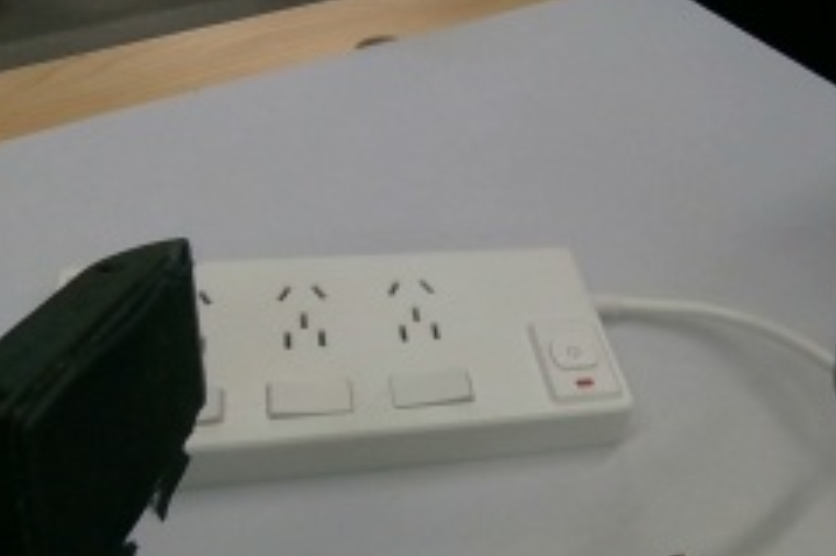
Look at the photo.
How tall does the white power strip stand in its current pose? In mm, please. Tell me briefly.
I'd say 27 millimeters.

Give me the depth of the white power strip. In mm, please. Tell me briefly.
That's 281 millimeters.

